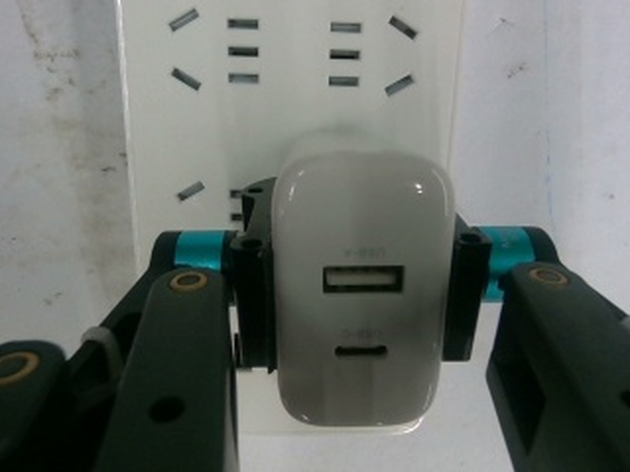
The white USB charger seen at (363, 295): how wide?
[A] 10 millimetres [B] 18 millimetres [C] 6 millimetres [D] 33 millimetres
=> D
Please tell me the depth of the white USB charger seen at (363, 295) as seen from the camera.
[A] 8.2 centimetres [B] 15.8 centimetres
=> A
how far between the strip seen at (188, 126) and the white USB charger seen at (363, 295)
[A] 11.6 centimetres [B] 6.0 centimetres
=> B
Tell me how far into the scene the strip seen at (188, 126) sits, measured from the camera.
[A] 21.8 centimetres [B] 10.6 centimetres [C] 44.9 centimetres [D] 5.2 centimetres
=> B
